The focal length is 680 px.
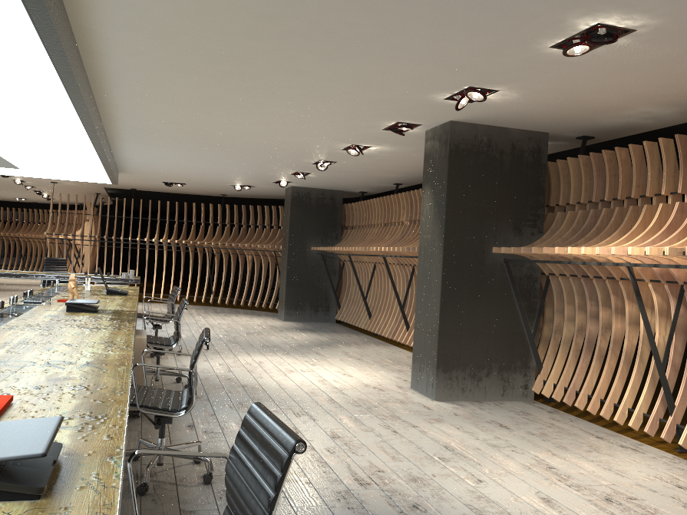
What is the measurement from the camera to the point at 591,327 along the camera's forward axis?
6559 millimetres

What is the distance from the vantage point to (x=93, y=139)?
7.74 m

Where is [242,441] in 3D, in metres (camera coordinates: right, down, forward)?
(-0.31, 0.58, 2.13)

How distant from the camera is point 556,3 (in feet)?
11.9

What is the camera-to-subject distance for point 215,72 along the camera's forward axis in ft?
17.9

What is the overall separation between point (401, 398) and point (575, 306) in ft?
6.60

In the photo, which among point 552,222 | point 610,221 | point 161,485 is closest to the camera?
point 161,485

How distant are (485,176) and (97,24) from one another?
3.95 m

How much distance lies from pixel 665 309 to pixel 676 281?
12.2 inches

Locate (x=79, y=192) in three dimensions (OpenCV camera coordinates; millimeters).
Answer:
(-7397, -1828, 19049)

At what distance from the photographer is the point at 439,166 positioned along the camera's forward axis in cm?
693

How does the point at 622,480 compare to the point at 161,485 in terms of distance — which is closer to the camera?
the point at 161,485

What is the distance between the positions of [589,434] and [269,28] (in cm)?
411

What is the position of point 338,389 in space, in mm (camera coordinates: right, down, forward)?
(-55, 1357, 7007)

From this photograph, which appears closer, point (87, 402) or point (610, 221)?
point (87, 402)

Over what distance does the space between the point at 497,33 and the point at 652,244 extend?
236 cm

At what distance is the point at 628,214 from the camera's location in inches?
237

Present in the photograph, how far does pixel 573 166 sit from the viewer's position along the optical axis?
22.6ft

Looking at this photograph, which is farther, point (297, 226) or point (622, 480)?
point (297, 226)

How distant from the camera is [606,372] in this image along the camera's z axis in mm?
6184

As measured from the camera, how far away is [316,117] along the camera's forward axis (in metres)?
6.95

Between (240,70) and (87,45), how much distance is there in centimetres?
113

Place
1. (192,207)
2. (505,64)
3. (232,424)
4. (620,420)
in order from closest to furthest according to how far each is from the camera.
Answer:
(505,64) → (232,424) → (620,420) → (192,207)
